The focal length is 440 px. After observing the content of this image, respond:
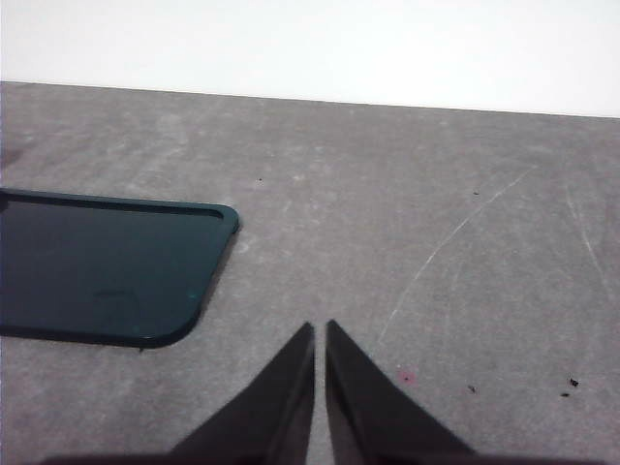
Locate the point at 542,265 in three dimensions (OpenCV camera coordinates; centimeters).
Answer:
(18.0, 2.8, 35.1)

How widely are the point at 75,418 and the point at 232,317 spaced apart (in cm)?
10.1

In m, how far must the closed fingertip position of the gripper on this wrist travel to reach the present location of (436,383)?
0.16

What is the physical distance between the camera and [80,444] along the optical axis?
21.3cm

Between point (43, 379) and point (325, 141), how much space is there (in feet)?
1.32

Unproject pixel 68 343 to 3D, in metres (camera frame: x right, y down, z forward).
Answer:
(-0.151, 0.068, 0.265)

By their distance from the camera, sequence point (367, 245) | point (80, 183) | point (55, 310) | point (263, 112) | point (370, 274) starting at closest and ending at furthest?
point (55, 310)
point (370, 274)
point (367, 245)
point (80, 183)
point (263, 112)

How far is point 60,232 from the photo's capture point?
1.176 feet

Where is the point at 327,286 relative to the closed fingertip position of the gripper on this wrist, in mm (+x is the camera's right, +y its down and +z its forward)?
(6, 11, 196)

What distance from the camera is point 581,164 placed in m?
0.53

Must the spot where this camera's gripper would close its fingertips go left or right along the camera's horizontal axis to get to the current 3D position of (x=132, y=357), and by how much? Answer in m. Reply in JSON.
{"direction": "left", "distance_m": 0.110}

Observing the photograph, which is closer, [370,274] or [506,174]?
[370,274]

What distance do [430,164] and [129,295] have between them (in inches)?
14.01

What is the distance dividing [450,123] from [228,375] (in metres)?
0.51

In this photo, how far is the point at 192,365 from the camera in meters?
0.26

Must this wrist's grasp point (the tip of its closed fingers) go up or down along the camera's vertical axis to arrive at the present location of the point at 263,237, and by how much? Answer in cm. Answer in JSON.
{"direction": "up", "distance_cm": 2.4}

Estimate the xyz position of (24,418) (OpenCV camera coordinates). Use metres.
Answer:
(-0.150, 0.096, 0.223)

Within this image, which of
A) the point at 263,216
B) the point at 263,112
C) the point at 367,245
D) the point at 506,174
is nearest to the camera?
the point at 367,245

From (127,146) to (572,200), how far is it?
0.49 metres

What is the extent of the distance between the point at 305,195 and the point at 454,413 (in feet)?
0.84

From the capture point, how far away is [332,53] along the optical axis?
0.65 metres

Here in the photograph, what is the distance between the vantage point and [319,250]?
35.6cm

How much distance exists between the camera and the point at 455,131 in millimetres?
604

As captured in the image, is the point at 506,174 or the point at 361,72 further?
the point at 361,72

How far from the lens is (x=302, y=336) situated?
111 mm

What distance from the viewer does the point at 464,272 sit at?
339 mm

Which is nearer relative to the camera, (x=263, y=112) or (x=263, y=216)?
(x=263, y=216)
